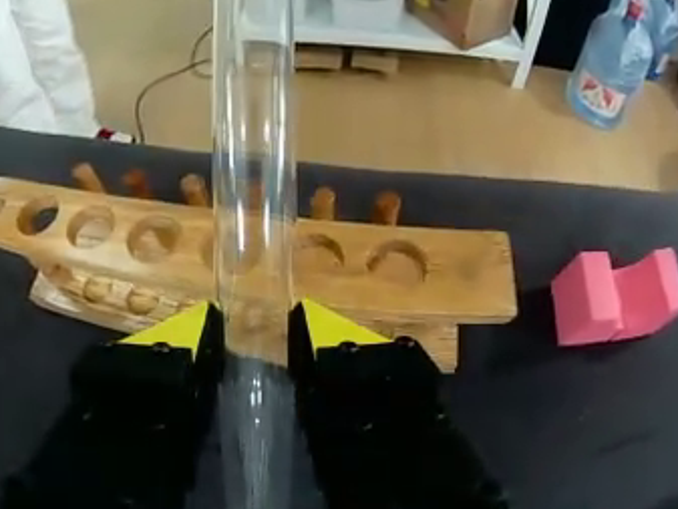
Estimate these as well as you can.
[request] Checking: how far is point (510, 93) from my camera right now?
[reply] Approx. 144.0 centimeters
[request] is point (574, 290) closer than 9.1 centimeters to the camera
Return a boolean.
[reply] False
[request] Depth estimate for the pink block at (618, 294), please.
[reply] Approx. 21.7 centimeters
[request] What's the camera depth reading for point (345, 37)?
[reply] Approx. 132.7 centimeters
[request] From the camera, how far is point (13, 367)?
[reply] Approx. 19.4 centimeters
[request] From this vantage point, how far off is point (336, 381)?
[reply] Approx. 8.1 centimeters
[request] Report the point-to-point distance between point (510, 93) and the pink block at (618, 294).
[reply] Approx. 145.0 centimeters
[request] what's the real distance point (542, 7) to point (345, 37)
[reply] Approx. 72.3 centimeters
